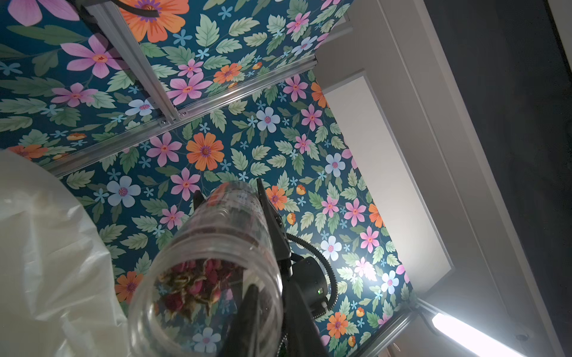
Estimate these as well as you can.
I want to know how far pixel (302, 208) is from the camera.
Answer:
72.8cm
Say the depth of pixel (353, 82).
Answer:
85.8cm
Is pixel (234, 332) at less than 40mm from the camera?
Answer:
no
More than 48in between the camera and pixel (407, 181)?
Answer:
no
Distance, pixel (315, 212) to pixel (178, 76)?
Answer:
57.6cm
